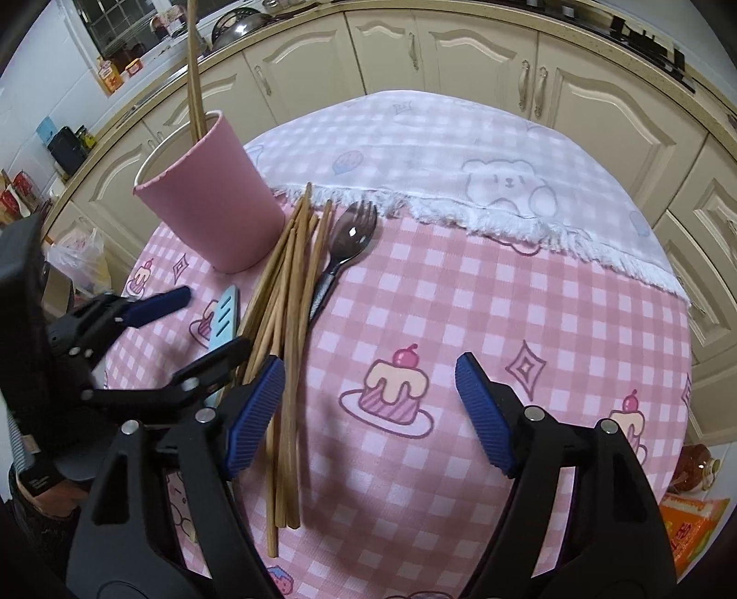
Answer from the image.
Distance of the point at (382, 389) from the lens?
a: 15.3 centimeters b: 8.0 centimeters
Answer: a
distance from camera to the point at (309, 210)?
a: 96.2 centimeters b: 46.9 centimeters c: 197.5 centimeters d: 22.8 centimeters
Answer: d
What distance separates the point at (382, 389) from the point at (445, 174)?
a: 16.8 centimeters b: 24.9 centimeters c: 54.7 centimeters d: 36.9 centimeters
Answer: a
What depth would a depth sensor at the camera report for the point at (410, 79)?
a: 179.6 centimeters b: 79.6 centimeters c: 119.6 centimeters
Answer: b
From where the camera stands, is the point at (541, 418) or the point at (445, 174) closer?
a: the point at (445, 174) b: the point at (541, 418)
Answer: b
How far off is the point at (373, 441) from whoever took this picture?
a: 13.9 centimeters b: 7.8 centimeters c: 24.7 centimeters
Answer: a
